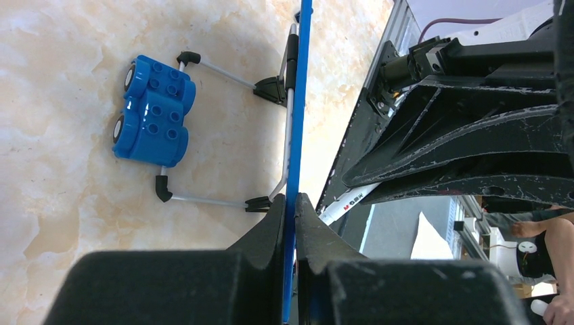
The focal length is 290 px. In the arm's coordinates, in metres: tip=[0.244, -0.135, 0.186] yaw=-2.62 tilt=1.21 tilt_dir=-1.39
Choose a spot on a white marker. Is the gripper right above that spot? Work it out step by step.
White marker: pixel (355, 194)
Going straight down, the gripper lands at: (168, 212)
Gap right in the picture ~ 0.052 m
Gap up in the picture ~ 0.007 m
Picture right, in the arm's axes = (cos(yaw), sin(yaw)) = (cos(-2.62), sin(-2.62)) = (-0.867, -0.498)
Picture up, in the arm's axes = (-sin(yaw), cos(yaw)) = (0.498, -0.867)
Move = gap right * picture right + gap up * picture up = 0.052 * (-0.867, -0.498) + 0.007 * (0.498, -0.867) = (-0.042, -0.032) m
Goal = tip + move = (0.244, -0.135) + (-0.042, -0.032) = (0.202, -0.167) m
Distance to move = sqrt((-0.042)**2 + (-0.032)**2) = 0.053 m
Lined up (within 0.02 m)? 0.053 >= 0.02, so no
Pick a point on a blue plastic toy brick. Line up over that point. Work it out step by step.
Blue plastic toy brick: pixel (150, 131)
Going straight down, the gripper lands at: (168, 212)
Gap right in the picture ~ -0.034 m
Gap up in the picture ~ 0.062 m
Picture right, in the arm's axes = (cos(yaw), sin(yaw)) = (cos(-2.62), sin(-2.62)) = (-0.867, -0.498)
Picture up, in the arm's axes = (-sin(yaw), cos(yaw)) = (0.498, -0.867)
Move = gap right * picture right + gap up * picture up = -0.034 * (-0.867, -0.498) + 0.062 * (0.498, -0.867) = (0.060, -0.037) m
Goal = tip + move = (0.244, -0.135) + (0.060, -0.037) = (0.304, -0.172) m
Distance to move = sqrt(0.060**2 + (-0.037)**2) = 0.070 m
Lined up before the move (within 0.02 m)? 0.070 >= 0.02, so no
